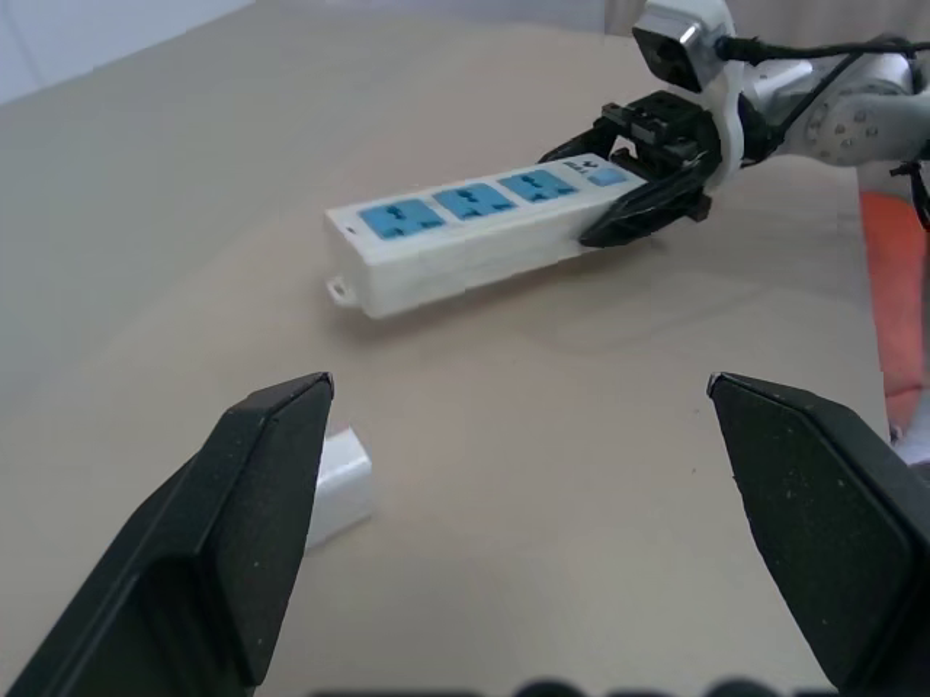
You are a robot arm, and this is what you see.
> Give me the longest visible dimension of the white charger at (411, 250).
At full length, the white charger at (411, 250) measures close to 14.4 centimeters.
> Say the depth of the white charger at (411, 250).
The camera is separated from the white charger at (411, 250) by 26.7 centimeters.
